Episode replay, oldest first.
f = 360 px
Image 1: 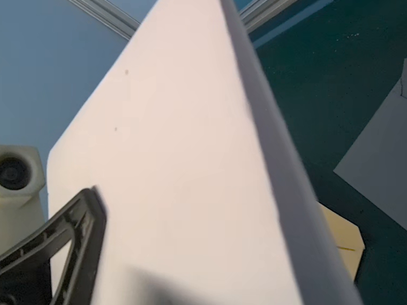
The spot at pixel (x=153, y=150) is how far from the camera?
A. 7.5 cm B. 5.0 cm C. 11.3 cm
C
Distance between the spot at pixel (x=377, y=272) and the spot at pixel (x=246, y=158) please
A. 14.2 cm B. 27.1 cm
B
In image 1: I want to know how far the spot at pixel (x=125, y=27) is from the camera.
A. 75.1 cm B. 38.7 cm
A
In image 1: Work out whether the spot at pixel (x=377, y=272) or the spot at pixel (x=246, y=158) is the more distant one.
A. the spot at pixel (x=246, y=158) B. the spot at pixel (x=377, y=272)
B
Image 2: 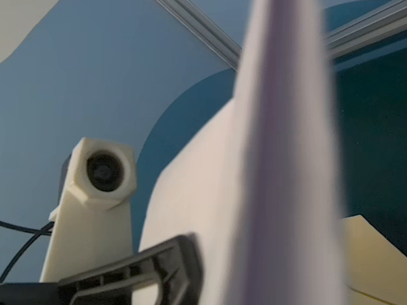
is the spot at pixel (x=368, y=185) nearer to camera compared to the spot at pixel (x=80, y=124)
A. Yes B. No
A
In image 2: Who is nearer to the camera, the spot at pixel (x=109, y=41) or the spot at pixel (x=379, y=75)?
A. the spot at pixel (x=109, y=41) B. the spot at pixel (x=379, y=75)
B
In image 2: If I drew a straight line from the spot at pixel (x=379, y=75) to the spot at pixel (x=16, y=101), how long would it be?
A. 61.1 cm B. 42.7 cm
A
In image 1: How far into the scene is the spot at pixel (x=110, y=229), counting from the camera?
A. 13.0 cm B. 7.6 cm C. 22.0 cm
A
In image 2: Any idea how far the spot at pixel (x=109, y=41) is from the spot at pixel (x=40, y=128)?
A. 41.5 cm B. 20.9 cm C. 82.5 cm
B
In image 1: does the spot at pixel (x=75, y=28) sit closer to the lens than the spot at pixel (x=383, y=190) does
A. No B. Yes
A
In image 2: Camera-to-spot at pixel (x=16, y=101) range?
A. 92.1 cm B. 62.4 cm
B
